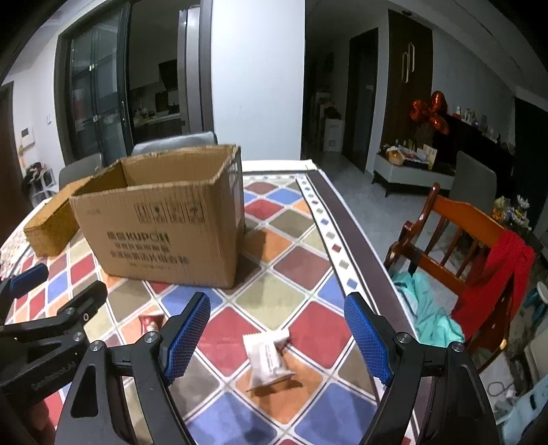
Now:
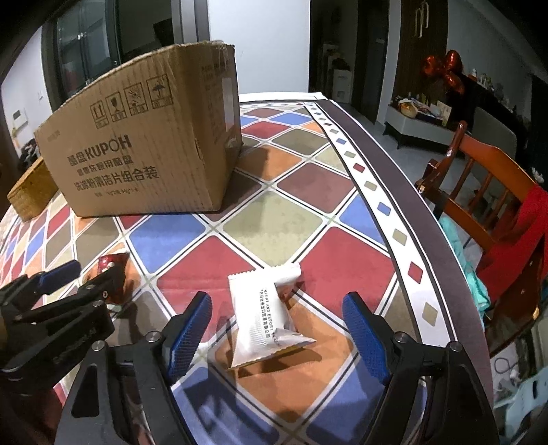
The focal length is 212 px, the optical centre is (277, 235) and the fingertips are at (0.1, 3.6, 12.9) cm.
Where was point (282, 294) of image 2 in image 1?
[277, 347]
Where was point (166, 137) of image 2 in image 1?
[198, 242]
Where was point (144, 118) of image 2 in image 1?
[181, 227]
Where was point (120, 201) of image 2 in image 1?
[152, 273]
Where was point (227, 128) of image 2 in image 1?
[236, 224]
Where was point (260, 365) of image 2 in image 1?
[265, 389]
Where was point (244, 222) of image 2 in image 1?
[250, 297]
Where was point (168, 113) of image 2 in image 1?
[201, 228]
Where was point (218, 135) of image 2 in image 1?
[232, 235]
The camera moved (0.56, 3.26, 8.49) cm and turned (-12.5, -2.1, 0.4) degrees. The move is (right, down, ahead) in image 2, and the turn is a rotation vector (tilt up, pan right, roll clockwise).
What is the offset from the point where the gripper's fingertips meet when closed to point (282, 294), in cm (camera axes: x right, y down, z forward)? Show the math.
In image 1: (277, 347)
Lens distortion: too large to triangulate
Estimated depth ≈ 13.8 cm
Right of the camera = (x − centre x) × depth ÷ focal length = (282 − 277) × 13.8 ÷ 212 = 0.3 cm
Down from the camera = (y − centre y) × depth ÷ focal length = (294 − 235) × 13.8 ÷ 212 = 3.8 cm
Offset = (right, down, depth) − fingertips = (0.3, 3.8, 13.8) − (0.1, 3.6, 12.9) = (0.2, 0.2, 0.9) cm
Between the fingers? maybe
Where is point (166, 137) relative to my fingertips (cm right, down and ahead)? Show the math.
In image 1: (198, 242)
Lens distortion: too large to triangulate
Estimated depth ≈ 12.7 cm
Right of the camera ≈ -8.0 cm
Down from the camera ≈ -7.1 cm
Offset = (right, down, depth) − fingertips = (-8.0, -7.1, 12.7) − (0.1, 3.6, 12.9) = (-8.1, -10.7, -0.2) cm
Between the fingers? no
